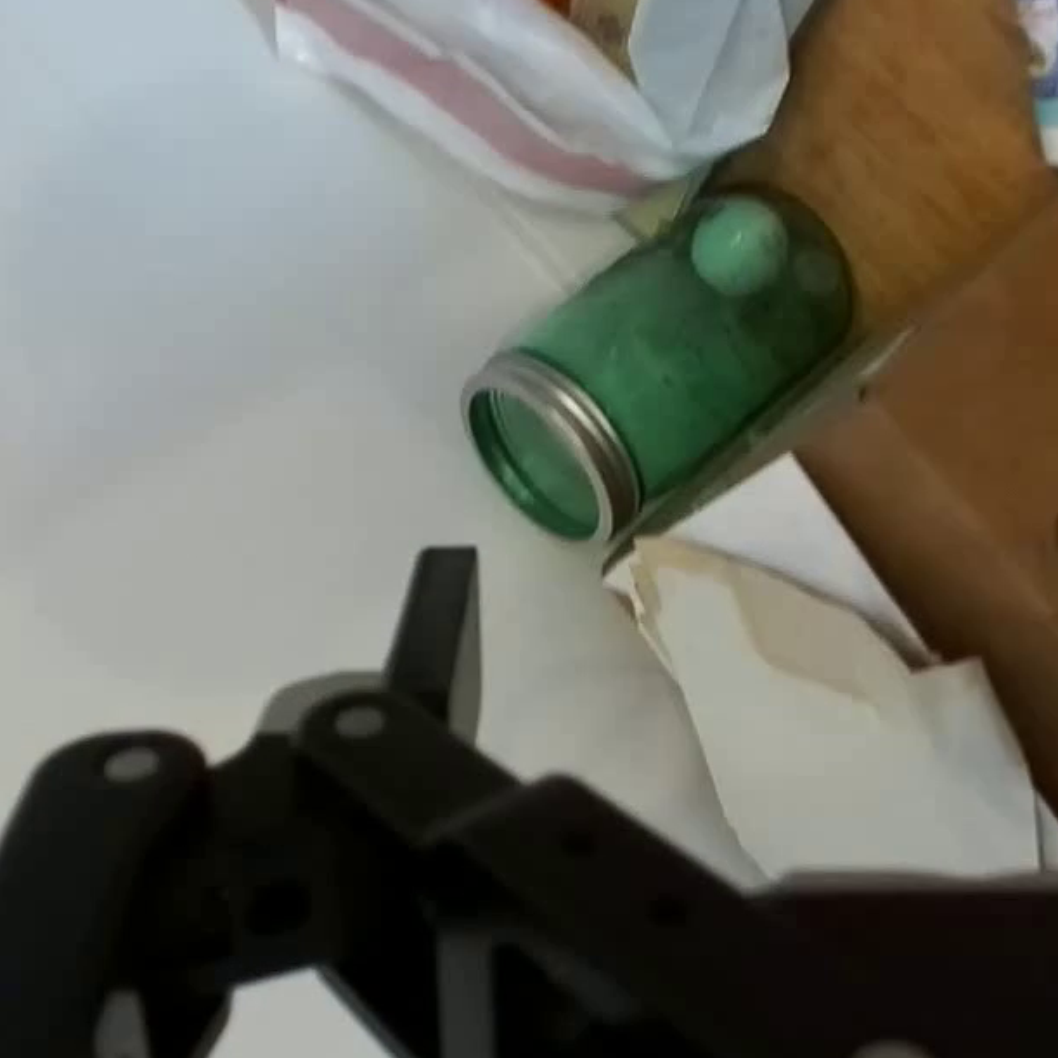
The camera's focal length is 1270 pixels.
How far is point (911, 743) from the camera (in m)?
0.387
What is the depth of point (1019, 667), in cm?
35.9
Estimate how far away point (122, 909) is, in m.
0.090
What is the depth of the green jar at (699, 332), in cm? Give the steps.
Actual span ≈ 18.1 cm
Endpoints: (502, 486), (826, 234)
Span in pixels = √((826 − 502)² + (486 − 234)²) = 410 px
Distance from the camera = focal length × actual span / span in pixels = 1270 × 18.1 / 410 = 56.1 cm
